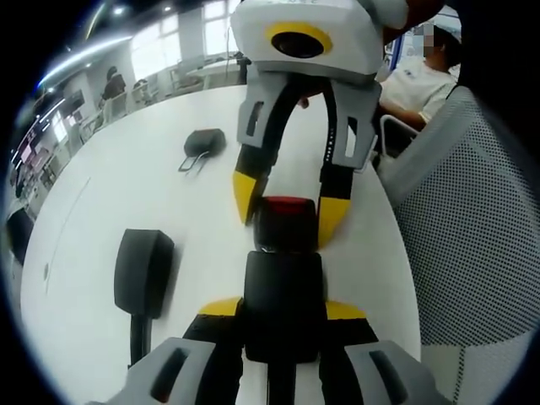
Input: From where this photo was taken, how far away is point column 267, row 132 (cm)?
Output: 12.4
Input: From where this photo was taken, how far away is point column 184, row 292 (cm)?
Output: 12.6
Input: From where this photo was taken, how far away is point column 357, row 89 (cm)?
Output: 8.9
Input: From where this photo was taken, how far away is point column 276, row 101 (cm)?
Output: 11.0
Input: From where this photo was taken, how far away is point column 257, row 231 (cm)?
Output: 13.9
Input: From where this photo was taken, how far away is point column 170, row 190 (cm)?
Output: 19.3
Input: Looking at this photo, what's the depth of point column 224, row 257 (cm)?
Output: 14.6
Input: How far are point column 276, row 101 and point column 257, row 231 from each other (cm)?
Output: 10.0
